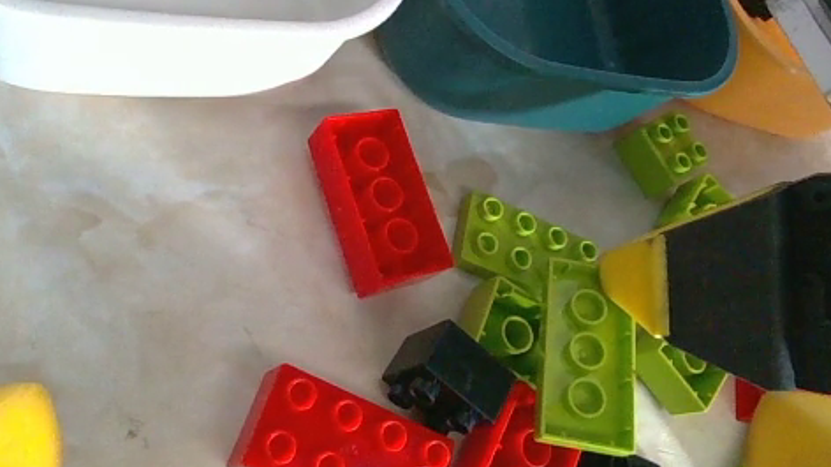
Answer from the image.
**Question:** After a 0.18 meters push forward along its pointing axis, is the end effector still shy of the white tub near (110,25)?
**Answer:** no

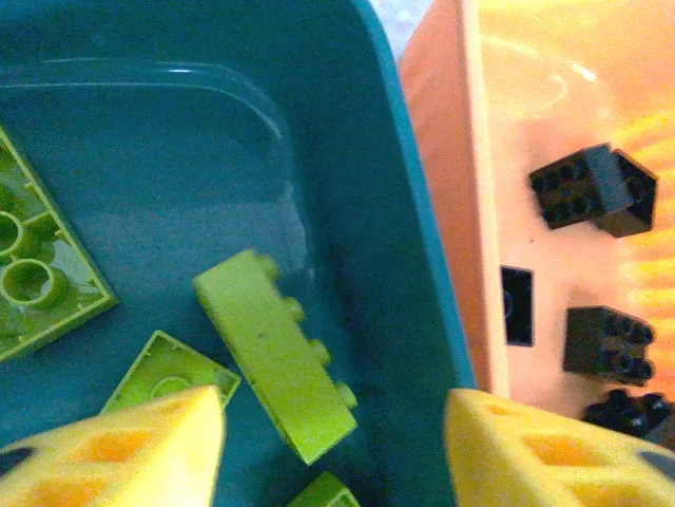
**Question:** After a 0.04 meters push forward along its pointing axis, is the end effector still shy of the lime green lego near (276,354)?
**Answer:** no

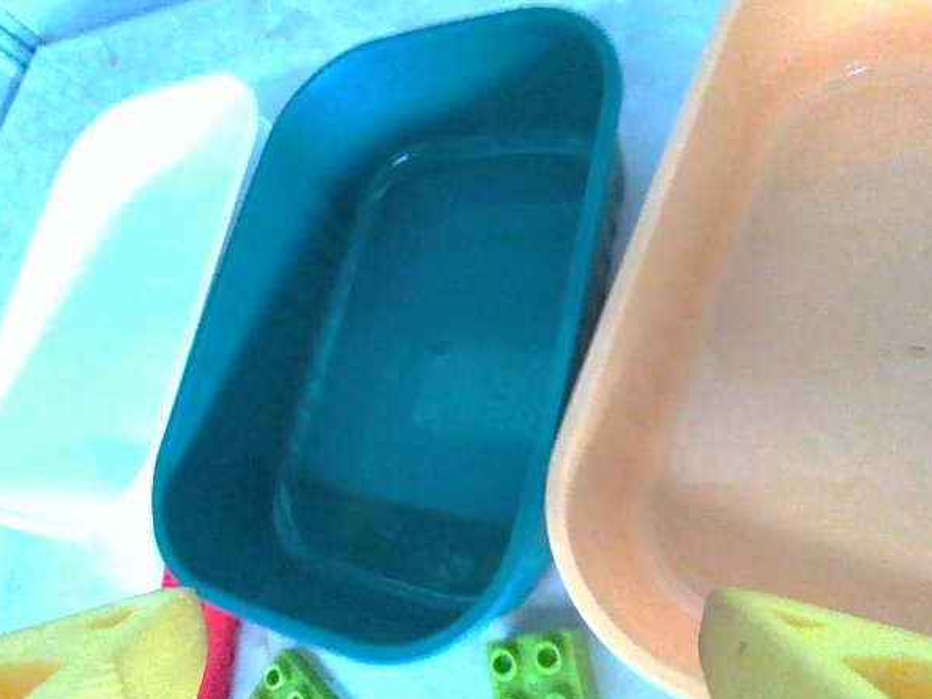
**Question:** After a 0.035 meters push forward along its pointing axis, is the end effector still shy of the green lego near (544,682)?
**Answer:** yes

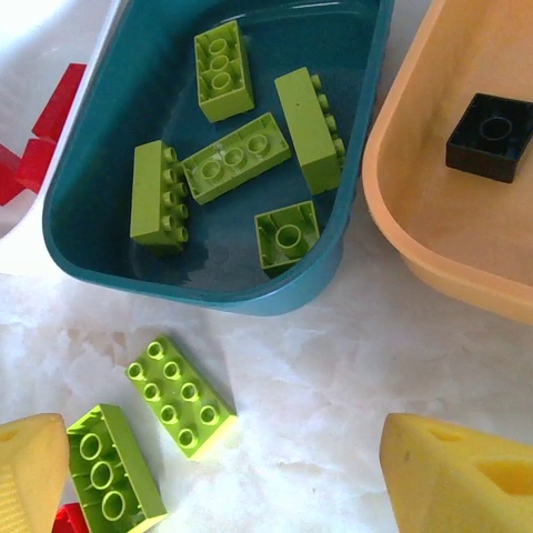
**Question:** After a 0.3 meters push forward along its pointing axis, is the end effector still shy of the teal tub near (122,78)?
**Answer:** no

